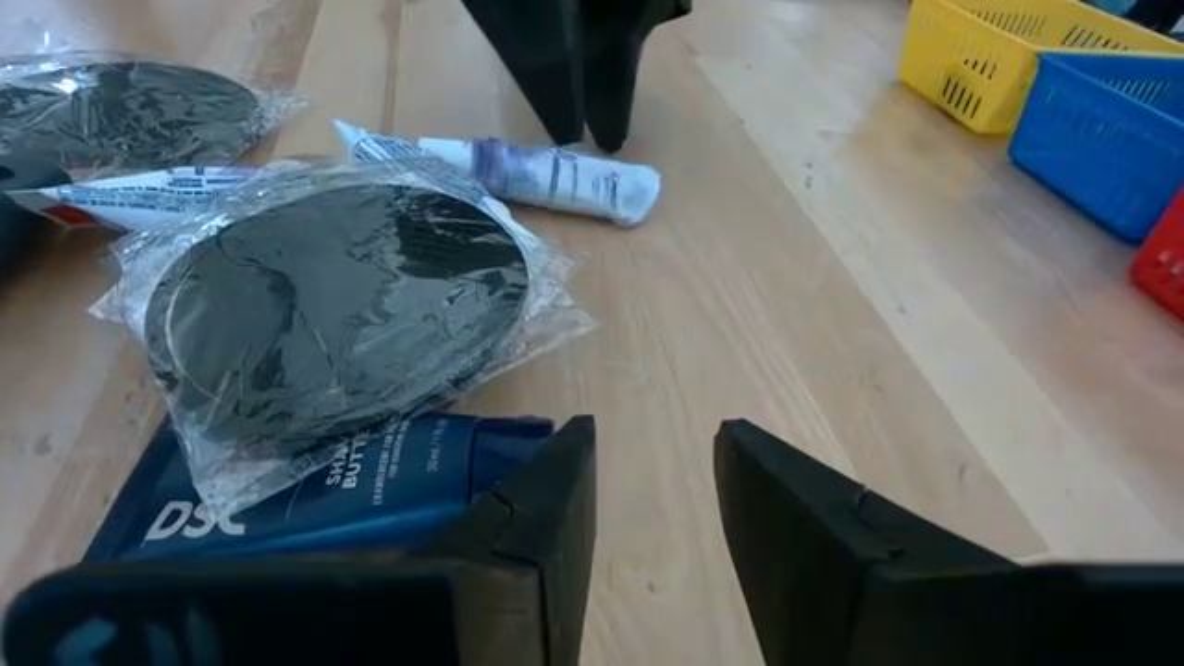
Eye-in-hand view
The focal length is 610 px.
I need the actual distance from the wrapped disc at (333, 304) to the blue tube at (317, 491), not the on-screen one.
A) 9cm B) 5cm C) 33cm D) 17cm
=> B
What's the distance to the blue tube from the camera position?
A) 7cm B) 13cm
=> B
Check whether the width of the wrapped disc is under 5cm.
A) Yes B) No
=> B
